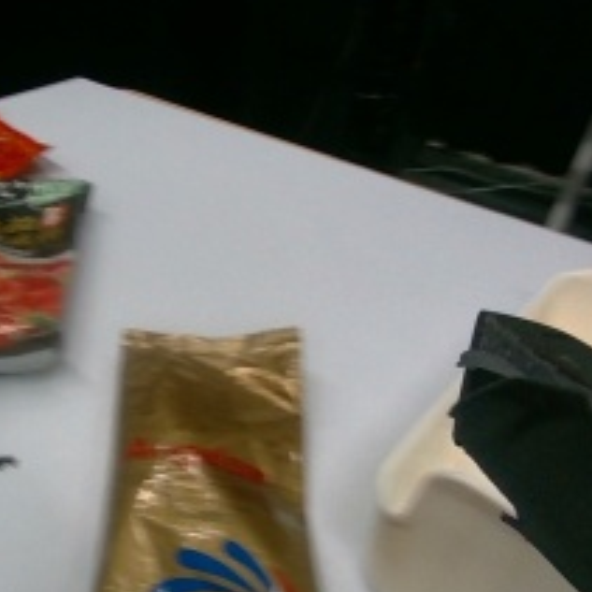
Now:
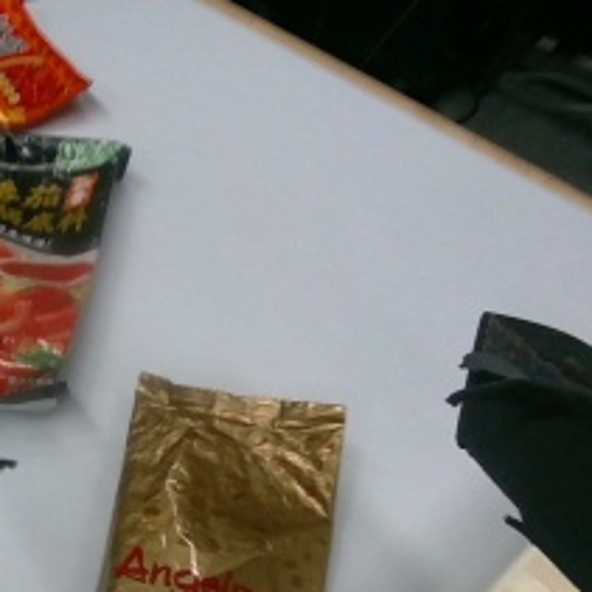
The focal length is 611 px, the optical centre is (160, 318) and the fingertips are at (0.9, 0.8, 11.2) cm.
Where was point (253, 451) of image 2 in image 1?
[227, 373]
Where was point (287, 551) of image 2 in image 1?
[268, 436]
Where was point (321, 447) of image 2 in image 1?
[285, 363]
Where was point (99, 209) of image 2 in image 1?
[71, 226]
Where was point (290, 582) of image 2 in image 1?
[275, 458]
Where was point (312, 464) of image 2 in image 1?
[278, 375]
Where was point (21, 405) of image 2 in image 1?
[20, 358]
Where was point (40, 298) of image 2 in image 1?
[29, 281]
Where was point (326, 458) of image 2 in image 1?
[290, 371]
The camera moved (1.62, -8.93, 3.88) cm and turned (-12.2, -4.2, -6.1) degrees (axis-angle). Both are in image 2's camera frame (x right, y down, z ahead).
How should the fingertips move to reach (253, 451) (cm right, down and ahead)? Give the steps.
Same point in image 1: (227, 373)
Lens distortion: small
With the camera's turn undone = (227, 373) rotated by (12.2, 4.2, 6.1) degrees = (274, 252)
Parallax in y = 252 - 451 = -199 px
Pixels from centre = 252 - 318 = -66 px
Depth = (focal length · move down - pixels from centre · move ahead) / parallax = (611 · (-8.93) - (-66) · 3.88) / (-199) = (-5456.23 - (-256.08)) / (-199) = -5200.15 / (-199) = 26.1 cm
Right of the camera = (x - centre x) · depth / focal length = (253 - 160) · 26.1 / 611 = 4.0 cm
Down from the camera = (y - centre y) · depth / focal length = (451 - 318) · 26.1 / 611 = 5.7 cm
Offset = (right, down, depth) - fingertips = (4.0, 5.7, 26.1) - (0.9, 0.8, 11.2) = (3.1, 4.9, 14.9) cm
Between the fingers? no
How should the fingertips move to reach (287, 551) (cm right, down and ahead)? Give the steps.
Same point in image 1: (268, 436)
Lens distortion: small
With the camera's turn undone = (268, 436) rotated by (12.2, 4.2, 6.1) degrees = (306, 319)
Parallax in y = 319 - 551 = -232 px
Pixels from centre = 319 - 318 = 1 px
Depth = (focal length · move down - pixels from centre · move ahead) / parallax = (611 · (-8.93) - 1 · 3.88) / (-232) = (-5456.23 - 3.88) / (-232) = -5460.11 / (-232) = 23.5 cm
Right of the camera = (x - centre x) · depth / focal length = (287 - 160) · 23.5 / 611 = 4.9 cm
Down from the camera = (y - centre y) · depth / focal length = (551 - 318) · 23.5 / 611 = 9.0 cm
Offset = (right, down, depth) - fingertips = (4.9, 9.0, 23.5) - (0.9, 0.8, 11.2) = (4.0, 8.2, 12.3) cm
Between the fingers? no
